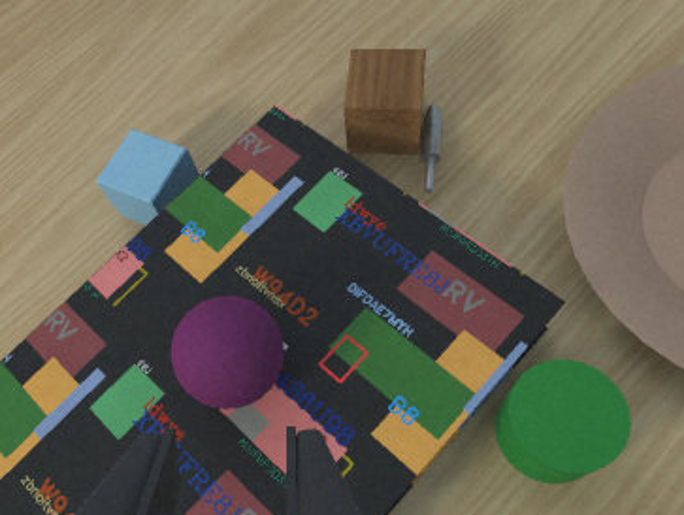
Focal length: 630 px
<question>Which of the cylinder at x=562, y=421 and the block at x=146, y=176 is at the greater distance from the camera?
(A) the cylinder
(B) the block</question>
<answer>B</answer>
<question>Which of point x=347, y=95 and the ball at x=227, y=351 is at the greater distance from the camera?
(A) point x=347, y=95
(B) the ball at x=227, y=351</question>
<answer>A</answer>
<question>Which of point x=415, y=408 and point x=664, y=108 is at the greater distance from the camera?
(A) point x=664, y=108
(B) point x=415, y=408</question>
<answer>A</answer>
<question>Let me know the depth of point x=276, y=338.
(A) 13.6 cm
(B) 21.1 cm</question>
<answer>B</answer>
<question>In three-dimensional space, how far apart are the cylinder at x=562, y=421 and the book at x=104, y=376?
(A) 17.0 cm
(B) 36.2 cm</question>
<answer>A</answer>
